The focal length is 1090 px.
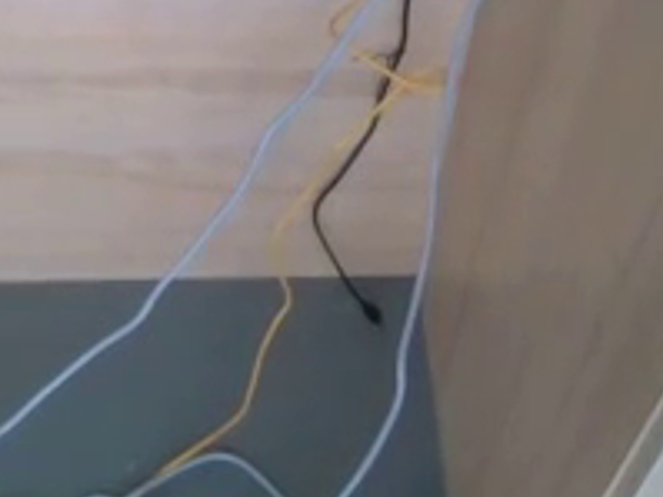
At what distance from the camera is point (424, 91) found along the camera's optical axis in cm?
107.2

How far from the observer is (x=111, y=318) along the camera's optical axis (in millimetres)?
1242

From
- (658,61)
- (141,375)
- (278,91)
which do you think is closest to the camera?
(658,61)

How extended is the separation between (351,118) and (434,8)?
15.7cm

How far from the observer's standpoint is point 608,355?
0.701 meters

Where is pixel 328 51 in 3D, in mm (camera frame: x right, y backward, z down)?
(-2, -1031, -182)

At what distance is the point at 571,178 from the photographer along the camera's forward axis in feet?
2.499

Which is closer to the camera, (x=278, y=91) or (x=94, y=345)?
(x=278, y=91)

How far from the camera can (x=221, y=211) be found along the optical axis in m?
1.201

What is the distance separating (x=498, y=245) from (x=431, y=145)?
0.717ft

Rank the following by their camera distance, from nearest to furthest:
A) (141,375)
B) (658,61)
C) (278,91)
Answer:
1. (658,61)
2. (278,91)
3. (141,375)

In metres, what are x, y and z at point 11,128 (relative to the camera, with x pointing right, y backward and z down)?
(-0.314, -1.092, -0.117)

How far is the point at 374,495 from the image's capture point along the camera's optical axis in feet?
3.792

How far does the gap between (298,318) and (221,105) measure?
0.285m

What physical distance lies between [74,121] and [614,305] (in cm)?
60.3

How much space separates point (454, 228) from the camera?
109.6 centimetres

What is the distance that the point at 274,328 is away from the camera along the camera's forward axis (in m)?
1.247

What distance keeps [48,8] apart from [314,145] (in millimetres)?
300

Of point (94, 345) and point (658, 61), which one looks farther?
point (94, 345)

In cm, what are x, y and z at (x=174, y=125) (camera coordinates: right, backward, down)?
(-15.3, -109.8, -12.1)

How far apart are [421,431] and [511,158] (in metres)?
0.397

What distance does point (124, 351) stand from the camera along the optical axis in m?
1.223
